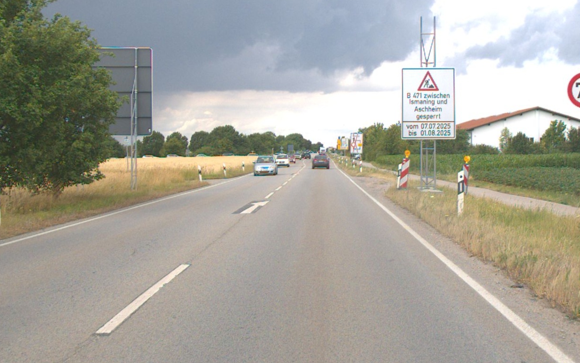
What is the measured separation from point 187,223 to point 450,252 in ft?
22.9

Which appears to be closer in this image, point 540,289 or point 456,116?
point 540,289

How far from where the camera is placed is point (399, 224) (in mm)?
16320

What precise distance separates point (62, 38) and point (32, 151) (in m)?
2.94

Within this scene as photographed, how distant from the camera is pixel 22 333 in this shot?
6741mm

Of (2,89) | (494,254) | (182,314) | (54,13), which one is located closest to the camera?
(182,314)

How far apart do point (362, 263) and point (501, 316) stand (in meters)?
3.56

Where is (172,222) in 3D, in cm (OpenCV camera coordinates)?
(-260, 87, 1722)

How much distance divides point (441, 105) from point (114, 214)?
12.9m

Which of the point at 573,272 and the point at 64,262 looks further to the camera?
the point at 64,262

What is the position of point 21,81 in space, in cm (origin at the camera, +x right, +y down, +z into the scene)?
(-682, -243, 1980)

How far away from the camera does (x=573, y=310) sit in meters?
7.22

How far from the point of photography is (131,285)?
895 cm

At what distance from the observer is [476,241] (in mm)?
11909

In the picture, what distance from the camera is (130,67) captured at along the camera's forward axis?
106 feet

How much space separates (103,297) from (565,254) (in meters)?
5.50

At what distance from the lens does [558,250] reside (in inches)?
385

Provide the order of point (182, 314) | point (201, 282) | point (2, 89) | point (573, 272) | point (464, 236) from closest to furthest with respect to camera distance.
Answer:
1. point (182, 314)
2. point (573, 272)
3. point (201, 282)
4. point (464, 236)
5. point (2, 89)

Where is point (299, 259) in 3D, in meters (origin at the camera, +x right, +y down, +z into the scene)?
(0.14, 1.05, 10.90)

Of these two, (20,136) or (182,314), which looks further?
(20,136)

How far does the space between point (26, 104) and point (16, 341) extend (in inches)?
559

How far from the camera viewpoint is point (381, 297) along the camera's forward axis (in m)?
8.06

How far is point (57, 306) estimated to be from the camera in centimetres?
782
